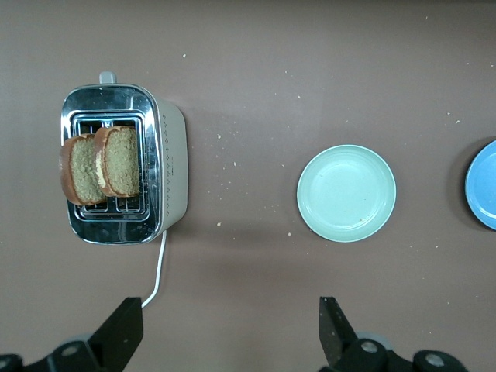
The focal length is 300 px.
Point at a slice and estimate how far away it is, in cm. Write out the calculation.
Pixel: (116, 145)
Endpoints: (114, 126), (118, 196)
Apparent size = sqrt((118 - 114)**2 + (196 - 126)**2) = 70 px
Actual size ~ 10.1 cm
Depth = focal length * actual size / apparent size = 300 * 10.1 / 70 = 43.3 cm
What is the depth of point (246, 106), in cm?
61.9
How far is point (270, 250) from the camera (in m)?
0.647
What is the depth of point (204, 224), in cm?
64.7
